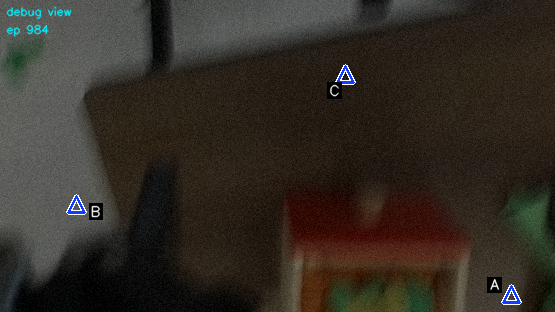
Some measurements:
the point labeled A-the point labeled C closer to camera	the point labeled C
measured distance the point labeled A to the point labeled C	238 millimeters
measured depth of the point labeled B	1447 millimeters
